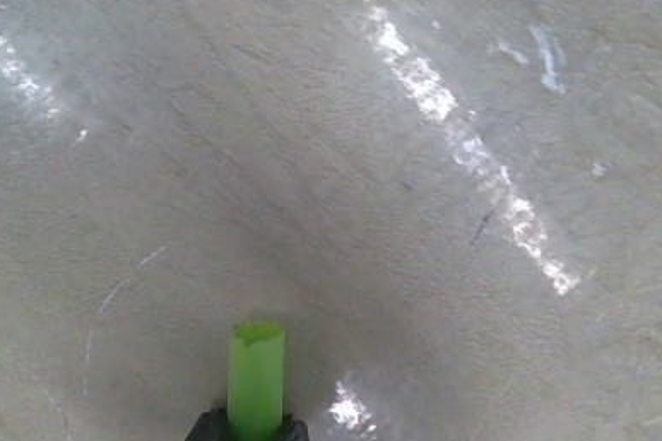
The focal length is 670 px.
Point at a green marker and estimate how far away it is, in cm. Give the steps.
Position in the image: (255, 349)
Endpoints: (228, 418), (281, 418)
Span in the image = 281 - 228 = 53 px
True span ≈ 1.1 cm
Depth = focal length · true span / span in the image = 670 · 1.1 / 53 = 13.9 cm
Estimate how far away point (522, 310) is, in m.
0.141
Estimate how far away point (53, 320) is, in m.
0.140
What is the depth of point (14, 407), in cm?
14.8
